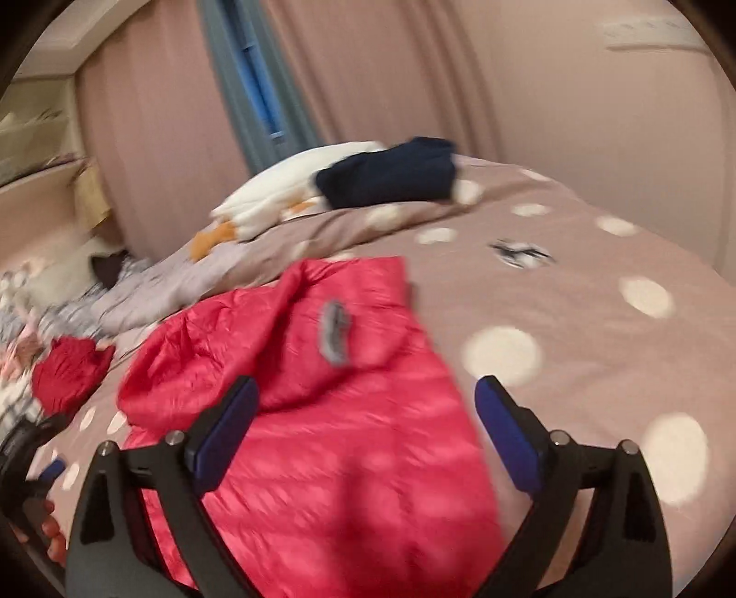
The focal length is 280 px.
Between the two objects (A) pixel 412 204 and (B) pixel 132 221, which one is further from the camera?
(B) pixel 132 221

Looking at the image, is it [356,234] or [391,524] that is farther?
[356,234]

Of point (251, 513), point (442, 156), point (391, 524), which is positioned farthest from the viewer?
point (442, 156)

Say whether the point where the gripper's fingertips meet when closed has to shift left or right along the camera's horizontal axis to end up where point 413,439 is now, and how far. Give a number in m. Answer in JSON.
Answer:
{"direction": "right", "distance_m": 0.027}

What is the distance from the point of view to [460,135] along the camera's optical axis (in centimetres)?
120.4

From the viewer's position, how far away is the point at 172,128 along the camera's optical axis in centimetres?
103.3

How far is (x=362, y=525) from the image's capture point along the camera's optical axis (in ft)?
0.404

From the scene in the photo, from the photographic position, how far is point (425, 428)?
0.166 metres

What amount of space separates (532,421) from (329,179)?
615 mm

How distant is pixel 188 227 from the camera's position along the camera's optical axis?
4.364 ft

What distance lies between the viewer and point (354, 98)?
1.071 m

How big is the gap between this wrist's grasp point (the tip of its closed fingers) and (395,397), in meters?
0.082

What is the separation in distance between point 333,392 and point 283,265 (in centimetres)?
39.9

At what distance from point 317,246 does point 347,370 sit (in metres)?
0.382

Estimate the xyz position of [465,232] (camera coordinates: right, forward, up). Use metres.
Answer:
(0.170, 0.467, 0.119)

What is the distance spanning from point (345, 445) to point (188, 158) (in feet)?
5.269

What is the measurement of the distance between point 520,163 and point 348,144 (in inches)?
34.04

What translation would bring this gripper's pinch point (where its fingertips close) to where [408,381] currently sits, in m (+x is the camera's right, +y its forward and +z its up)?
(0.030, 0.085, -0.027)

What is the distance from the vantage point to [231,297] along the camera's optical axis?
0.322 metres

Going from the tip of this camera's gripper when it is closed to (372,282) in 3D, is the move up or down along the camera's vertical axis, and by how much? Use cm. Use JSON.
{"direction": "up", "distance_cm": 5.7}

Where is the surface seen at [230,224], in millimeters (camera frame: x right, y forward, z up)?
(-407, 736, 222)

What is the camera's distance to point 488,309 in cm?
28.7

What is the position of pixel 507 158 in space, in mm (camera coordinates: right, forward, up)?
(717, 1208, 736)

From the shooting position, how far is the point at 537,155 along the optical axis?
94.2 cm

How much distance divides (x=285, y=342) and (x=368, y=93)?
4.265 ft

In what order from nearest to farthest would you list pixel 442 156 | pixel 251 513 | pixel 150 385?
pixel 251 513 < pixel 150 385 < pixel 442 156

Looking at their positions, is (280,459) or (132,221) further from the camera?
(132,221)
